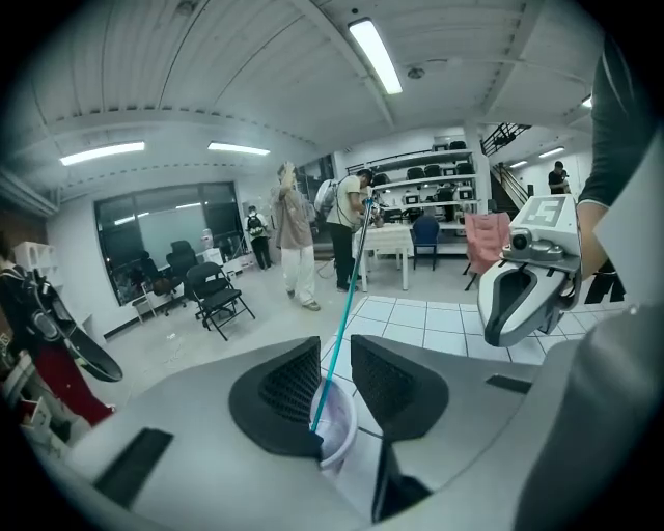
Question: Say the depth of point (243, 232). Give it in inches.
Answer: 164.6 inches

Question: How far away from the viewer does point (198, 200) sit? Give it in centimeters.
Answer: 309.2 centimeters

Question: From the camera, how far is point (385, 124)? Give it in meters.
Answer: 2.601 meters

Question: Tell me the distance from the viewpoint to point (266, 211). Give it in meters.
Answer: 4.153 meters

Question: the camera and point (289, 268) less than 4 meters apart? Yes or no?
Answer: yes

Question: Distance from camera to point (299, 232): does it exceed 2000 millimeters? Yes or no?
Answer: no

